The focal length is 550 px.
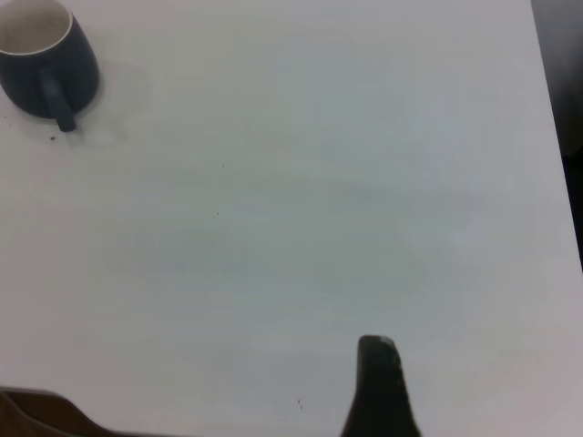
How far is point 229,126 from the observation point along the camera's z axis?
567 mm

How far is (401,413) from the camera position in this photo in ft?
0.306

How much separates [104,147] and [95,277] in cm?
13.7

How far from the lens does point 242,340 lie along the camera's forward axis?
46.6 cm

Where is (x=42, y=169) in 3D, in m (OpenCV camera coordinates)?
(-0.234, -0.051, 0.535)

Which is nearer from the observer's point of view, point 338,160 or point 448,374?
point 448,374

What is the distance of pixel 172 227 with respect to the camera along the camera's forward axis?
512 millimetres

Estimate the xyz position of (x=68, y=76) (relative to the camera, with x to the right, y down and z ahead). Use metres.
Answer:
(-0.205, -0.139, 0.526)

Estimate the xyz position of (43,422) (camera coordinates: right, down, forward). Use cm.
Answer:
(-18.7, 15.4, 43.1)

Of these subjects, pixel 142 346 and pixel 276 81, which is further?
pixel 276 81

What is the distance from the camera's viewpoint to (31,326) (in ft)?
1.526

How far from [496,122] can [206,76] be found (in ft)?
1.014

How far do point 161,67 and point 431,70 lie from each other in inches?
11.55

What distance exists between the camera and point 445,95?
0.596 metres

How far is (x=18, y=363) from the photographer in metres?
0.451

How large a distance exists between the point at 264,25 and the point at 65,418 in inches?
17.76

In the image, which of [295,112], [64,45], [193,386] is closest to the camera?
[193,386]

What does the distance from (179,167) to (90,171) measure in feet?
0.277

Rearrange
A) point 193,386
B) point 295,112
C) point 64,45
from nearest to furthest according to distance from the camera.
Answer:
point 193,386 → point 64,45 → point 295,112

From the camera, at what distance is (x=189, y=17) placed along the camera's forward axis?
0.636 meters

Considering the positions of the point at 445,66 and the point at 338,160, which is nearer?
the point at 338,160

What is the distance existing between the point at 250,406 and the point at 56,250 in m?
0.221

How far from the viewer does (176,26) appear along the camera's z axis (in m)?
0.628
